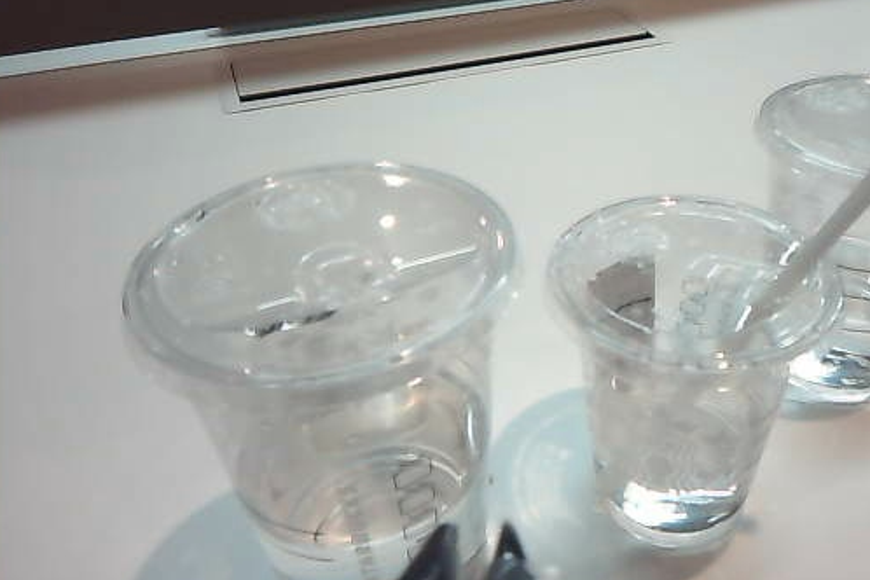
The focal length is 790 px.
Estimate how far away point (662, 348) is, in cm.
23.8
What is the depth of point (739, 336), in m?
0.238
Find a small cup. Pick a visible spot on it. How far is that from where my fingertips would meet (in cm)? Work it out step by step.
Where the fingertips would meet: at (477, 555), depth ≈ 9.5 cm
Small cup: at (654, 278), depth ≈ 26.2 cm
Forward = object depth − fingertip depth = 26.2 − 9.5 = 16.7 cm
Right of the fingertips ≈ 4.2 cm
Down from the fingertips ≈ -2.4 cm
Total distance = √(forward² + right² + down²) = √(16.7² + 4.2² + (-2.4)²) = 17.4 cm
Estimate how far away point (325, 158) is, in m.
0.553
